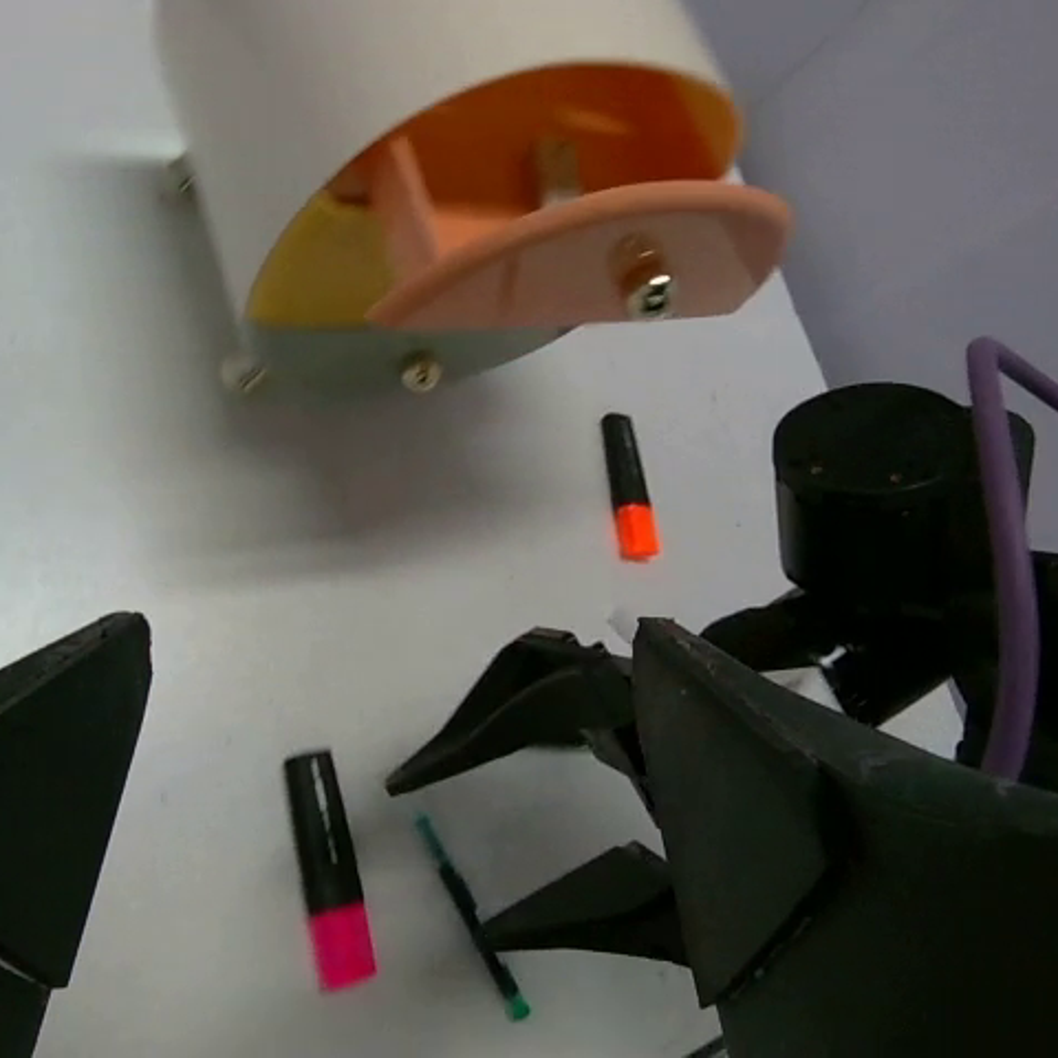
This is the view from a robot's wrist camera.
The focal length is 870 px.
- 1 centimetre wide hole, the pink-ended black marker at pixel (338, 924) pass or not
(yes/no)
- no
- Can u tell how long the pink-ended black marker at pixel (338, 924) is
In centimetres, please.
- It's about 10.4 centimetres long.
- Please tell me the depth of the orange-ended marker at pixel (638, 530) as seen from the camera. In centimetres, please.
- The depth is 57.9 centimetres.
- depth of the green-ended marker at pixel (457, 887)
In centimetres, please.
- Approximately 43.6 centimetres.
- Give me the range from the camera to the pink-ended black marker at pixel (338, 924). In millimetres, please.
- About 392 millimetres.
